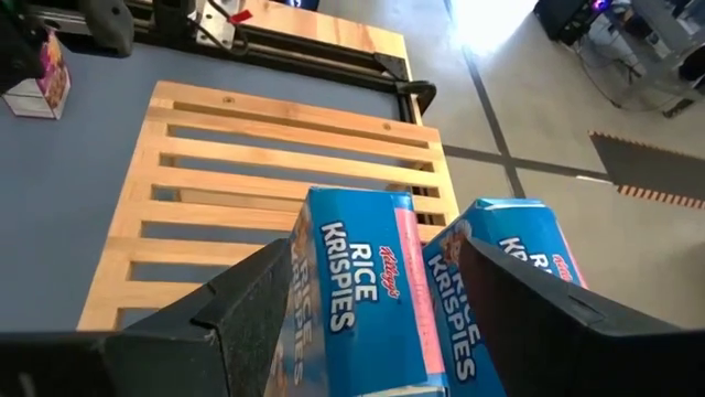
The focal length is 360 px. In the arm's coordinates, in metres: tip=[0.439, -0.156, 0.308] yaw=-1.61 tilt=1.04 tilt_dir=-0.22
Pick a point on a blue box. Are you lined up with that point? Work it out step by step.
Blue box: pixel (358, 347)
Going straight down, the gripper lands at: (379, 262)
Gap right in the picture ~ -0.006 m
Gap up in the picture ~ -0.025 m
Picture right, in the arm's axes = (cos(yaw), sin(yaw)) = (cos(-1.61), sin(-1.61)) = (-0.039, -0.999)
Picture up, in the arm's axes = (-sin(yaw), cos(yaw)) = (0.999, -0.039)
Move = gap right * picture right + gap up * picture up = -0.006 * (-0.039, -0.999) + (-0.025) * (0.999, -0.039) = (-0.025, 0.007) m
Goal = tip + move = (0.439, -0.156) + (-0.025, 0.007) = (0.414, -0.149) m
Length of the move = sqrt((-0.025)**2 + 0.007**2) = 0.026 m
Lined up (within 0.02 m)? 0.026 >= 0.02, so no
